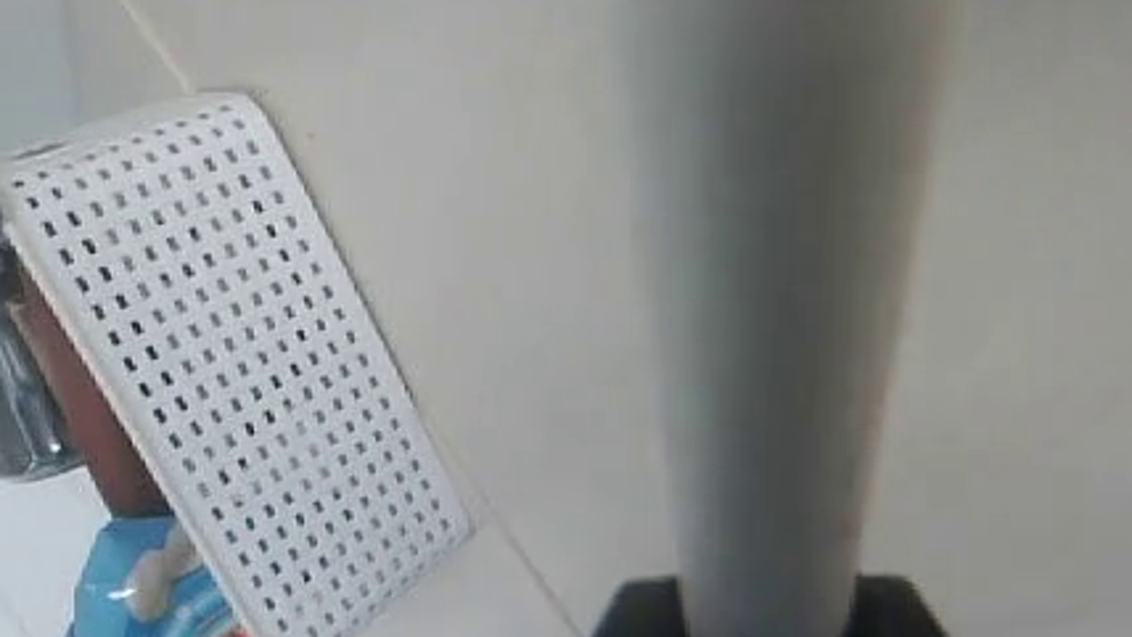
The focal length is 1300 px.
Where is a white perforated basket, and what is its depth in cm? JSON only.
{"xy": [170, 239], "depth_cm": 43.2}
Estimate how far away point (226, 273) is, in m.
0.444
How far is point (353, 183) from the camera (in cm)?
43.3
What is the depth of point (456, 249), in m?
0.397
